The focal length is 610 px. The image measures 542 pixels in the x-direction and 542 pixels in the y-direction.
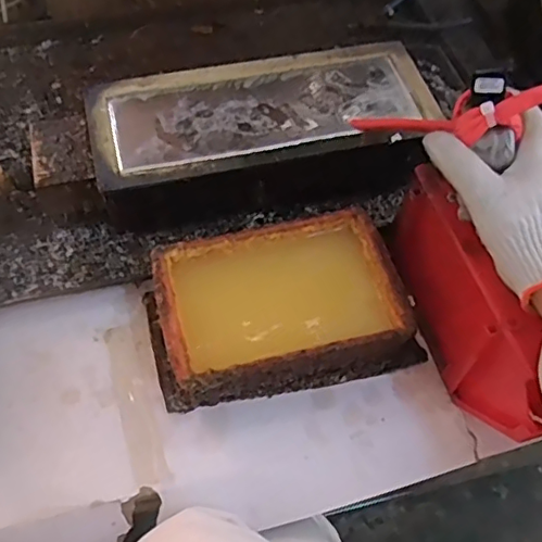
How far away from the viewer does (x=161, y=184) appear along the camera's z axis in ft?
1.807

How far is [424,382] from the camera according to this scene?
54.3cm

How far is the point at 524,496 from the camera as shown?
1.244 meters

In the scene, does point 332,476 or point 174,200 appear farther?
point 174,200

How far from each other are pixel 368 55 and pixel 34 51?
41.1cm

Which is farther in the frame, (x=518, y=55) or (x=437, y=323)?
(x=518, y=55)

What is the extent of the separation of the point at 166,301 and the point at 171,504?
0.161 m

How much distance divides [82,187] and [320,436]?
31.2 centimetres

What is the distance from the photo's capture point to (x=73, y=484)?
1.593ft

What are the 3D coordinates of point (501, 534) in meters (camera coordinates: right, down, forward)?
(0.460, 0.527, 1.233)

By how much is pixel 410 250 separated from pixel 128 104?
304 mm

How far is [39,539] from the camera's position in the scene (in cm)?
47.7

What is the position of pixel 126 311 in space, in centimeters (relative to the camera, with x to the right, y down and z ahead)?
(-13.5, 3.7, 57.0)

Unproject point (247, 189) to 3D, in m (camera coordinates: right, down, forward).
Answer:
(-0.023, -0.078, 0.588)

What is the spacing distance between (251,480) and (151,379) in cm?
12.1

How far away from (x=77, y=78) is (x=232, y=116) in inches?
9.91

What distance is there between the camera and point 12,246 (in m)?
0.601

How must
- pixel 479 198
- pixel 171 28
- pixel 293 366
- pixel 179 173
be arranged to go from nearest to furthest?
pixel 479 198
pixel 293 366
pixel 179 173
pixel 171 28

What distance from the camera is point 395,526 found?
124.1 centimetres

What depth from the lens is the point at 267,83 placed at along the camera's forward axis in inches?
24.60

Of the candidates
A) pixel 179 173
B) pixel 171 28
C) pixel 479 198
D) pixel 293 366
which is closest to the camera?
pixel 479 198

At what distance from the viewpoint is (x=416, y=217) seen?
0.532 metres

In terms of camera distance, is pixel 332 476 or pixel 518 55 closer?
pixel 332 476
